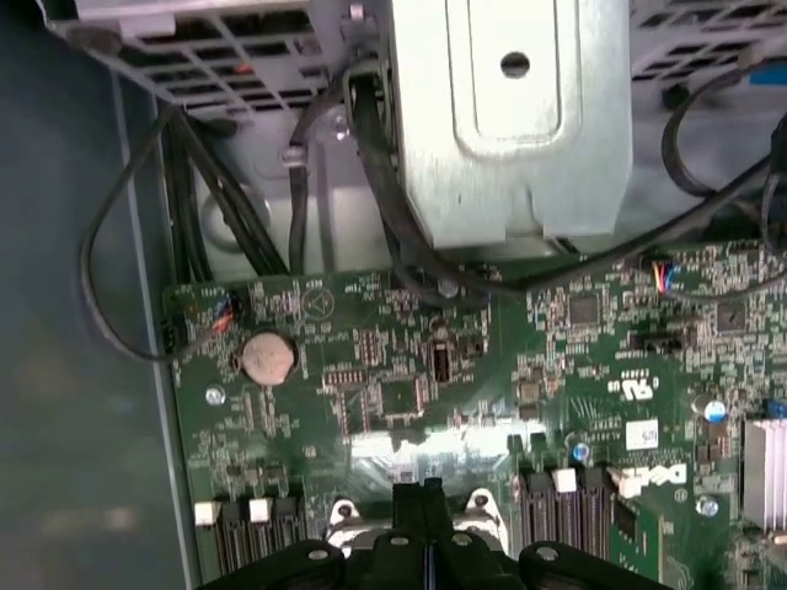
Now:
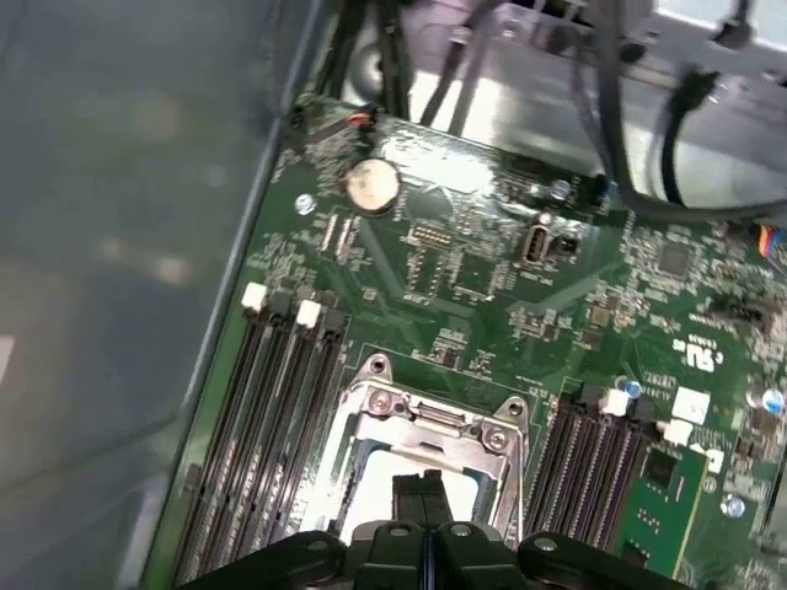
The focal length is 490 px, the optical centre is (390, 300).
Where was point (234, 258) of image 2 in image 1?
[173, 469]
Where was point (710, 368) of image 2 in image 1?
[649, 395]
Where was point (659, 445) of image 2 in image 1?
[619, 497]
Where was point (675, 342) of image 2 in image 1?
[609, 384]
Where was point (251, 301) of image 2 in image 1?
[203, 517]
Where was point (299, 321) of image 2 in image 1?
[254, 519]
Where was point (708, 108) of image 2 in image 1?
hidden
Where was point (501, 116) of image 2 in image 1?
[367, 219]
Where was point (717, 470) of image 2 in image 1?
[684, 480]
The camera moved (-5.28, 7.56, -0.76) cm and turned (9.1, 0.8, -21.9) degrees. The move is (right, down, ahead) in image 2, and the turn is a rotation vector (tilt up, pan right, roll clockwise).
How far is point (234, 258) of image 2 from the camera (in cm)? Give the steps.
Same point in image 1: (173, 469)
Lens distortion: small
With the camera's turn undone = (173, 469) rotated by (-9.1, -0.8, 21.9) degrees = (87, 458)
Disparity in y = 458 - 258 = 200 px
Pixels from centre = 458 - 300 = 158 px
Depth = (focal length * move down - pixels from centre * move ahead) / disparity = (490 * 7.56 - 158 * (-0.76)) / 200 = (3704.4 - (-120.08)) / 200 = 3824.48 / 200 = 19.1 cm
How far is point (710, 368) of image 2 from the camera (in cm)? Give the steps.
Same point in image 1: (649, 395)
Lens distortion: small
With the camera's turn undone = (649, 395) rotated by (-9.1, -0.8, 21.9) degrees = (584, 572)
Disparity in y = 572 - 368 = 204 px
Pixels from centre = 572 - 300 = 272 px
Depth = (focal length * move down - pixels from centre * move ahead) / disparity = (490 * 7.56 - 272 * (-0.76)) / 204 = (3704.4 - (-206.72)) / 204 = 3911.12 / 204 = 19.2 cm
